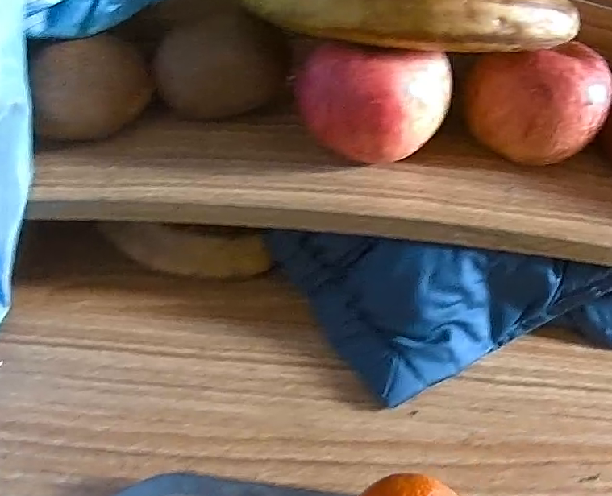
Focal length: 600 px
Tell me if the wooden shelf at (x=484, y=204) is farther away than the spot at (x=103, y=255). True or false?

false

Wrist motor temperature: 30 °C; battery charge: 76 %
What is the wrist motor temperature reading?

30 °C

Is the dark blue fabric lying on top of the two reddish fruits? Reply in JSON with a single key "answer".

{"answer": "no"}

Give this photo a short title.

Fruit on a Wooden Shelf

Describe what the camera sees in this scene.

A wooden shelf holds two reddish round fruits, a yellowish-brown elongated fruit and some brownish rounded items. Dark blue fabric and a pale curved object lie beneath it on a wood-grain surface. Light blue material shows at the left, and an orange rounded object peeks in at the bottom.

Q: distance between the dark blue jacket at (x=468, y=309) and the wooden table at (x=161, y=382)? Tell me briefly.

approx 139mm

